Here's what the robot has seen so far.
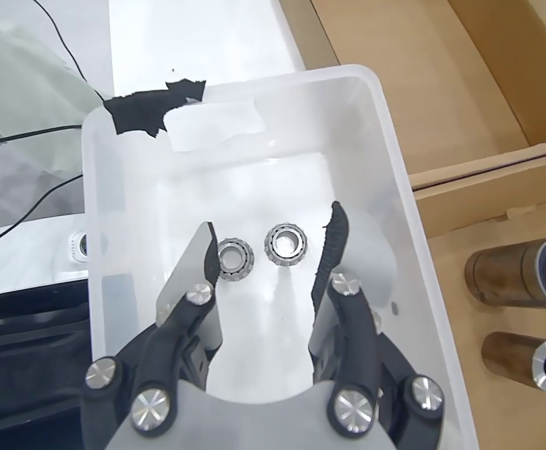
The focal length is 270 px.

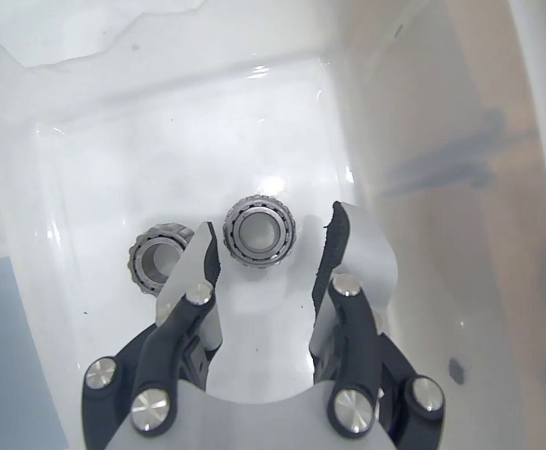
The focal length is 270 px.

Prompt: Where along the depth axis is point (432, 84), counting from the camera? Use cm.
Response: 8.1

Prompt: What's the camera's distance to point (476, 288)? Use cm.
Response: 8.1

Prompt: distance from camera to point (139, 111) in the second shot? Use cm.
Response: 14.2

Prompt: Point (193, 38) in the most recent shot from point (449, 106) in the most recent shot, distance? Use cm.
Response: 13.3

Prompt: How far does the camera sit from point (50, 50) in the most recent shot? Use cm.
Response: 14.0

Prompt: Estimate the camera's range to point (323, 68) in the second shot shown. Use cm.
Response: 14.3

